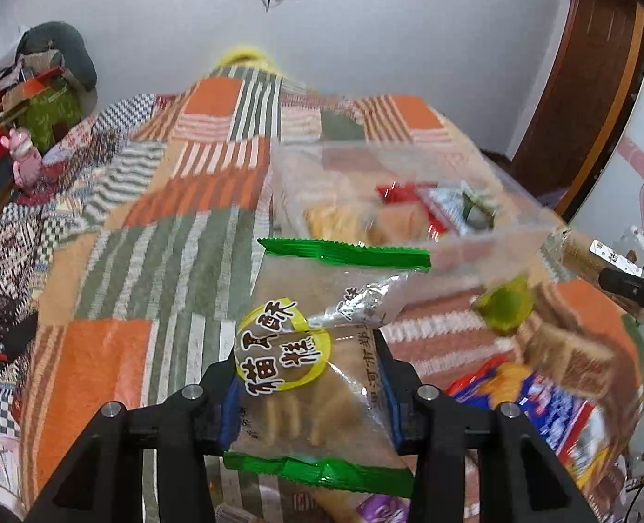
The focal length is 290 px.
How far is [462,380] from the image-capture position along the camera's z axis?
0.158 meters

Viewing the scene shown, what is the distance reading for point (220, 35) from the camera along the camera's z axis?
3.398 feet

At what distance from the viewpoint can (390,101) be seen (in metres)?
0.686

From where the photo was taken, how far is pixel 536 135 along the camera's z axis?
158.9cm

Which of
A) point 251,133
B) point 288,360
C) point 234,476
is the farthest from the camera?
point 251,133

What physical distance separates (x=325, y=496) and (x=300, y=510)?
0.071 feet

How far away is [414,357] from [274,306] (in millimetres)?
131

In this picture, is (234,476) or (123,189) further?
(123,189)

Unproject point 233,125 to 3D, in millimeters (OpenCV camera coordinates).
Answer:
(-181, -283, 525)

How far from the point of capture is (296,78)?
1329mm

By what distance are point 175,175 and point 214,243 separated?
266 millimetres

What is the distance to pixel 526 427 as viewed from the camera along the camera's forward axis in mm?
54

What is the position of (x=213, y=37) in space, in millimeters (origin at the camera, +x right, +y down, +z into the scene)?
(-534, -1133, 1032)

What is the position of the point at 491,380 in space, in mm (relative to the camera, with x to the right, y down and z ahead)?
(103, 71, 140)

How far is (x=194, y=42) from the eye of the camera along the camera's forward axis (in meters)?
1.021

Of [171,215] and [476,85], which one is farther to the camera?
[476,85]

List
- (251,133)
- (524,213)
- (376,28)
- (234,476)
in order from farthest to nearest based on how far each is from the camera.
(376,28) → (251,133) → (524,213) → (234,476)

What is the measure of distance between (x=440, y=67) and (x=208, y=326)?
6.230 ft

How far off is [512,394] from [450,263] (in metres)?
0.106

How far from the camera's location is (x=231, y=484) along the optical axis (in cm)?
12.8

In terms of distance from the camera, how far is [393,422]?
2.71 inches

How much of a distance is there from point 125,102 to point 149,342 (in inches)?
37.60

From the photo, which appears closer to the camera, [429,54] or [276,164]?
[276,164]
